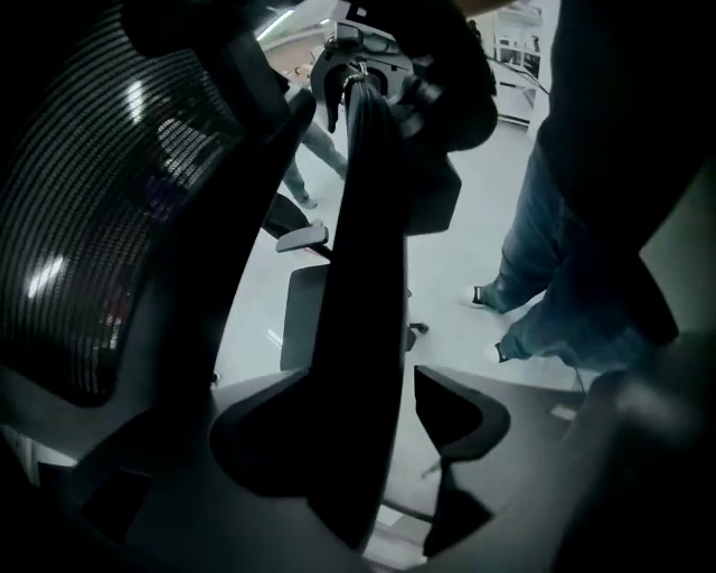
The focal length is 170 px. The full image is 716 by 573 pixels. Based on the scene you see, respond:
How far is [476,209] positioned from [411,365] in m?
1.157

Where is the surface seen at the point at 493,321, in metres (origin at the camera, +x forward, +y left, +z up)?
(0.800, -0.754, -0.205)

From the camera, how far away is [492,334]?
784 millimetres

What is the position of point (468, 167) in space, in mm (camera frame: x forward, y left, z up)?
(1156, -946, 1043)

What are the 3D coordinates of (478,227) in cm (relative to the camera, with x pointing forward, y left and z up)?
(98.5, -80.3, 39.6)

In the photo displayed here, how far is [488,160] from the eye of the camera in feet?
3.626

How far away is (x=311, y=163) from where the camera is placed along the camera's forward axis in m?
2.157

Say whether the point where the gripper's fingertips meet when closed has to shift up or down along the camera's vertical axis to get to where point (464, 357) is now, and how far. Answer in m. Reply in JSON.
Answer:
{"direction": "down", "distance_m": 0.345}

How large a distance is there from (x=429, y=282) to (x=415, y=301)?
0.478 ft

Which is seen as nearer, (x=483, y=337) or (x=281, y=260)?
(x=483, y=337)

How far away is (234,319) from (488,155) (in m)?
3.053

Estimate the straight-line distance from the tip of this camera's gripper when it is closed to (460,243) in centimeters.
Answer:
114.8

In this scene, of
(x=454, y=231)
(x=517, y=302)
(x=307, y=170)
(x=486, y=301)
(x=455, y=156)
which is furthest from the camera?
(x=307, y=170)

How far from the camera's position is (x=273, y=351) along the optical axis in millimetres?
1255

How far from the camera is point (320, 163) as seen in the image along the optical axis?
2.072 m

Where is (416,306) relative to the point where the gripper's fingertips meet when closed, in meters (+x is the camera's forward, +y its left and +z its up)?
(0.873, -0.330, -0.070)

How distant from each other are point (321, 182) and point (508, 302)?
2169 millimetres

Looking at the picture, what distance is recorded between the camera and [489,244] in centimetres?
92.7

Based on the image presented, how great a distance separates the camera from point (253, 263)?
173.3 cm

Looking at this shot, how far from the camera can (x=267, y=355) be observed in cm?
126.3

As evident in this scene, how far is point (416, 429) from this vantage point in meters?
0.758

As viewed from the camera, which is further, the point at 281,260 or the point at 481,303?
the point at 281,260

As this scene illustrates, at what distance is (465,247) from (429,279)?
13.00 inches

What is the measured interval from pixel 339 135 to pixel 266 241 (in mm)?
2063

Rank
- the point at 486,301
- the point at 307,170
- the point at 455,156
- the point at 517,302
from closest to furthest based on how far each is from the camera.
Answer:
the point at 517,302, the point at 486,301, the point at 455,156, the point at 307,170

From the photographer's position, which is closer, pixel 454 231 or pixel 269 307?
pixel 454 231

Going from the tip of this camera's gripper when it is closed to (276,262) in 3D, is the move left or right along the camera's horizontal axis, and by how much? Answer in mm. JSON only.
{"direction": "left", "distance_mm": 849}
